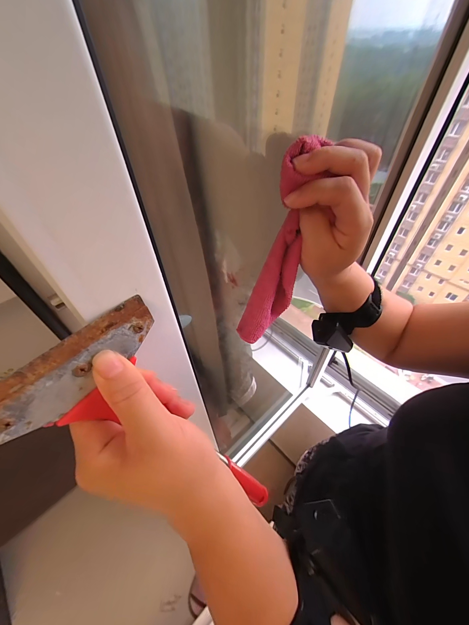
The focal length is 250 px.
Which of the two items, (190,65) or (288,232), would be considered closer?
(288,232)

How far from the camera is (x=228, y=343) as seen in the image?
130.4 cm

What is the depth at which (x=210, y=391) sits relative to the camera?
1279 mm

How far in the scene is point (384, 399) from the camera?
908mm

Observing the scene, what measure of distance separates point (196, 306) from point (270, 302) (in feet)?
3.16

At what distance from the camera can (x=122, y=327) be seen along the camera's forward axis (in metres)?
0.14

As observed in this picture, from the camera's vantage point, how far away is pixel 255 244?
0.74 metres

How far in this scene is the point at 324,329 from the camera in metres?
0.32

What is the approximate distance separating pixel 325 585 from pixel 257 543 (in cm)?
6.4

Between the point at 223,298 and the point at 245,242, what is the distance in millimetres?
447

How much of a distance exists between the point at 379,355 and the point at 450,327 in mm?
106

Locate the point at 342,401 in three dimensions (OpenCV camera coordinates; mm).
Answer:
(405, 334, 927)

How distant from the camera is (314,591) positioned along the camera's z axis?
6.39 inches

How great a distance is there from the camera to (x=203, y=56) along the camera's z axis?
0.66m

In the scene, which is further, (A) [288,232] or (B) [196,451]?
(A) [288,232]

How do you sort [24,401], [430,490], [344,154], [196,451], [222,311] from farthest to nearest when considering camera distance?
[222,311] > [430,490] > [344,154] > [196,451] > [24,401]

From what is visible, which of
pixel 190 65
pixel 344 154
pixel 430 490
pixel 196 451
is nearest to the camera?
pixel 196 451

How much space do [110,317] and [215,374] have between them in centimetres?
120.2

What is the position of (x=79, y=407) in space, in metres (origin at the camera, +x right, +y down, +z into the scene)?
(-0.086, 0.053, 0.138)

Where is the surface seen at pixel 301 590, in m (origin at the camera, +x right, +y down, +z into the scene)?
(0.042, 0.177, 0.158)

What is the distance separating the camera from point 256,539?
148 mm

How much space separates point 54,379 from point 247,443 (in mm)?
770

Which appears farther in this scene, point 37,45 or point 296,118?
point 296,118
